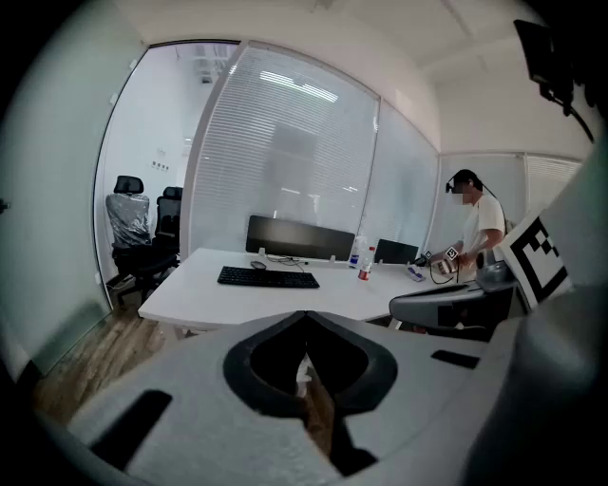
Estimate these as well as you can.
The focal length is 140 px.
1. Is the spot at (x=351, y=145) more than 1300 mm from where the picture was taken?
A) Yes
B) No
B) No
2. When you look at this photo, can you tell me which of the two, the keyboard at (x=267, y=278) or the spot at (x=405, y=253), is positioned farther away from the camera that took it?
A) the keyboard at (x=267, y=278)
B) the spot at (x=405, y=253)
B) the spot at (x=405, y=253)
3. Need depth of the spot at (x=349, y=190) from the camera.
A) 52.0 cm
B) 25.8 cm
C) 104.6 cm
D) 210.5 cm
C) 104.6 cm
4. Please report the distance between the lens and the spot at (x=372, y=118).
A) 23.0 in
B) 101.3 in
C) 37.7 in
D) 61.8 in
C) 37.7 in
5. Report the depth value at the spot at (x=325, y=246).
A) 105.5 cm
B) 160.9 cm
A) 105.5 cm
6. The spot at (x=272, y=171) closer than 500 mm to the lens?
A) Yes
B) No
B) No
